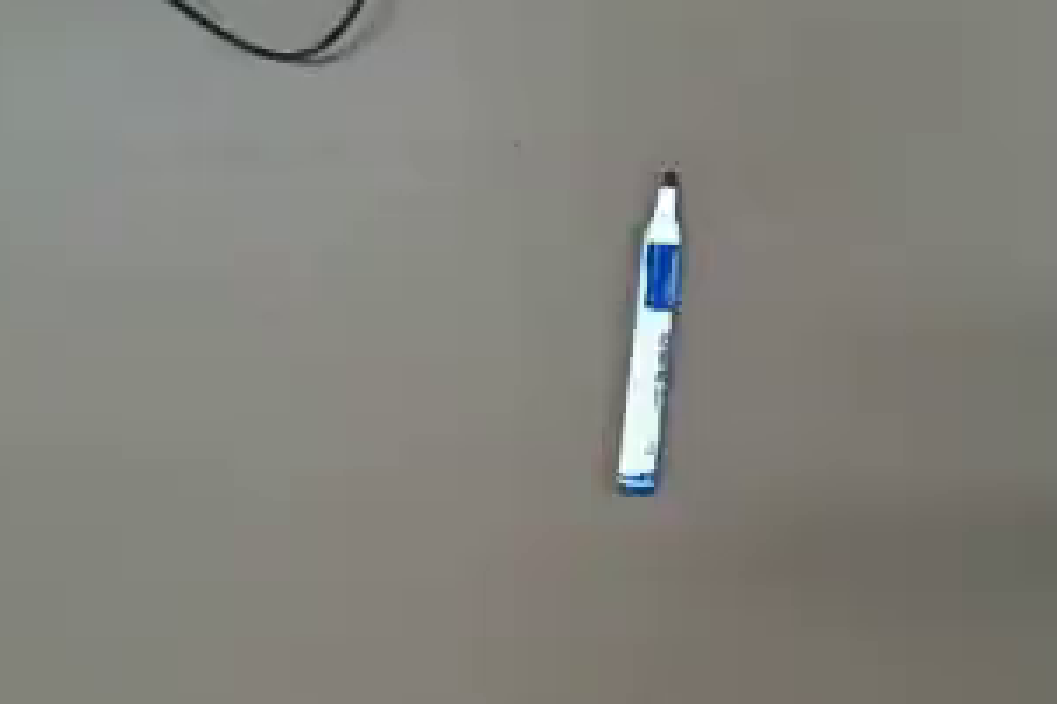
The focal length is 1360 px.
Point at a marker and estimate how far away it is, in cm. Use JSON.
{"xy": [659, 250], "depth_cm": 56.9}
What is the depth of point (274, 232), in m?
0.59
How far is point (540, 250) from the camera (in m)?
0.58
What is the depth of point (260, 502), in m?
0.60
